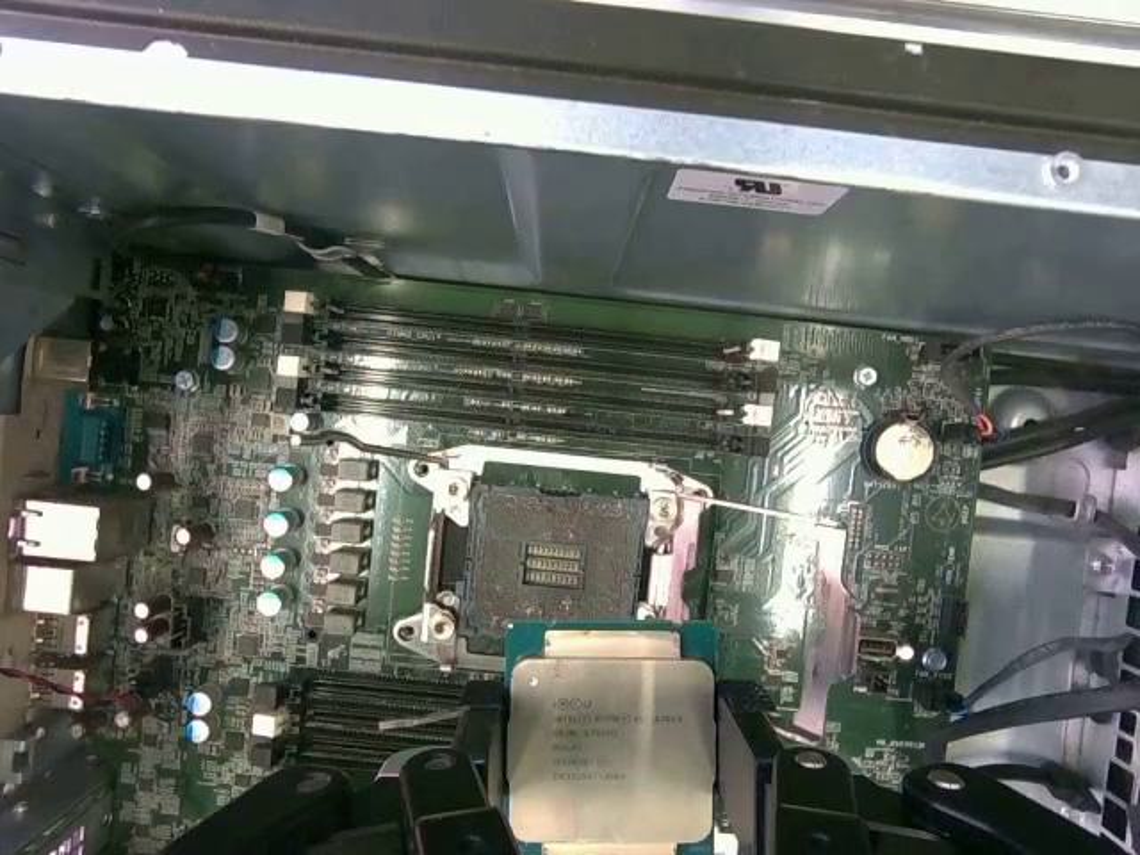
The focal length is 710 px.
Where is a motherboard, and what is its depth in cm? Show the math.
Position in the image: (809, 586)
Edge pixels: (133, 556), (965, 604)
Apparent span = sqrt((965 - 133)^2 + (604 - 556)^2) = 833 px
Real span: about 28.7 cm
Depth = focal length * real span / apparent span = 710 * 28.7 / 833 = 24.5 cm
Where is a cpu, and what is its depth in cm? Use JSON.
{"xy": [610, 729], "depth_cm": 14.2}
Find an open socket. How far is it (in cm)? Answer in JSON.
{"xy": [551, 569], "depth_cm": 23.9}
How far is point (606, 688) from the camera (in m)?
0.144
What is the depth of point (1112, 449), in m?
0.263
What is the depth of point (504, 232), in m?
0.181
